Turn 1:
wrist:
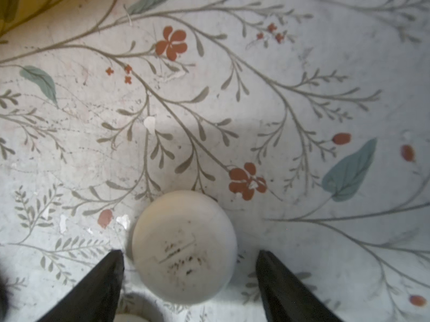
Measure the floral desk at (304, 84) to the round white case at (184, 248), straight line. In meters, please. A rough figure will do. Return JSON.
{"answer_m": 0.09}
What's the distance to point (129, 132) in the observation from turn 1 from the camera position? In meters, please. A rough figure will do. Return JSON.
{"answer_m": 0.09}
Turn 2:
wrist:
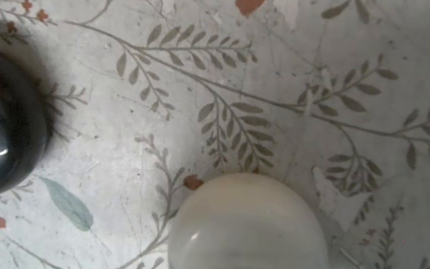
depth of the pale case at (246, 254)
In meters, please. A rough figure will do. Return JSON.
{"answer_m": 0.10}
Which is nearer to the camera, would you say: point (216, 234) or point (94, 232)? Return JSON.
{"answer": "point (216, 234)"}
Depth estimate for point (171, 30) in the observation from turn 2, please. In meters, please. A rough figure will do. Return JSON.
{"answer_m": 0.11}
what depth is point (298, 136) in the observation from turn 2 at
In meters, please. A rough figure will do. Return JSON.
{"answer_m": 0.11}
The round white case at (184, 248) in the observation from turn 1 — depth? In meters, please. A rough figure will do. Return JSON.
{"answer_m": 0.08}
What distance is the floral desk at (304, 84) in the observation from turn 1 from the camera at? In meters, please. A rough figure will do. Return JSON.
{"answer_m": 0.10}
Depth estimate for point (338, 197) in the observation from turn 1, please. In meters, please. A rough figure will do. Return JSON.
{"answer_m": 0.10}
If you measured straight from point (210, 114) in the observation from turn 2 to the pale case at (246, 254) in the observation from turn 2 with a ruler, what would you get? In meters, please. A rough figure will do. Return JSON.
{"answer_m": 0.04}
